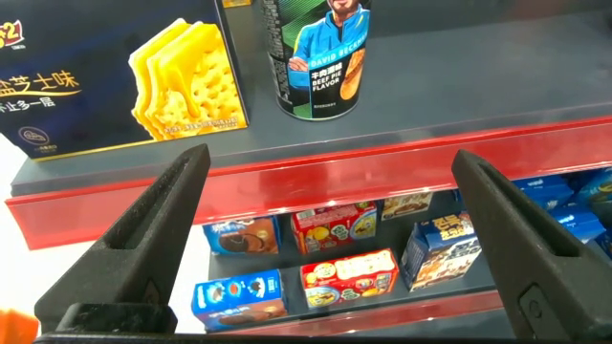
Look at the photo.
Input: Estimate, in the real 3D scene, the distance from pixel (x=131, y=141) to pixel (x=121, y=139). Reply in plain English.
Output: As the crow flies, pixel (x=131, y=141) to pixel (x=121, y=139) is 0.6 cm.
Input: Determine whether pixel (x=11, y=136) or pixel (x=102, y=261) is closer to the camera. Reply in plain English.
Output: Of pixel (x=11, y=136) and pixel (x=102, y=261), the camera is closer to pixel (x=102, y=261).
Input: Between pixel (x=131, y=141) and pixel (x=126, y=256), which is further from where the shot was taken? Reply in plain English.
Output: Between pixel (x=131, y=141) and pixel (x=126, y=256), the one that lies farther from the camera is pixel (x=131, y=141).
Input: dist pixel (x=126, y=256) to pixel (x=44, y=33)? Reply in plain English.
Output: The straight-line distance between pixel (x=126, y=256) and pixel (x=44, y=33) is 15.5 cm.
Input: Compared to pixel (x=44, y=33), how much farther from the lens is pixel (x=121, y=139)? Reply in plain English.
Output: The range offset of pixel (x=121, y=139) beyond pixel (x=44, y=33) is 5.5 cm.
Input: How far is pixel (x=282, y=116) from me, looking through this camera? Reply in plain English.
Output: In camera coordinates, pixel (x=282, y=116) has a depth of 23.4 cm.
